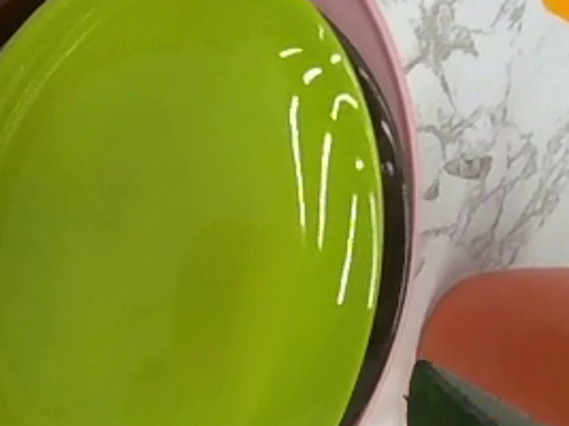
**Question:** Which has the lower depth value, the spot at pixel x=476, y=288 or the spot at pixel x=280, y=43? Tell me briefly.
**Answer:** That would be the spot at pixel x=280, y=43.

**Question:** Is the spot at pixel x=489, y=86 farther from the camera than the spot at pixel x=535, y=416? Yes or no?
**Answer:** yes

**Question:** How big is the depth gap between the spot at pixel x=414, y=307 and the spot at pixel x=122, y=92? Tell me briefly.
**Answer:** I'd say 15 centimeters.

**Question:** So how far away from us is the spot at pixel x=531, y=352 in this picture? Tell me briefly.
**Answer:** It's 28 centimeters away.

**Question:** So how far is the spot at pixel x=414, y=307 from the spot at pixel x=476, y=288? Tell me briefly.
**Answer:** I get 2 centimeters.

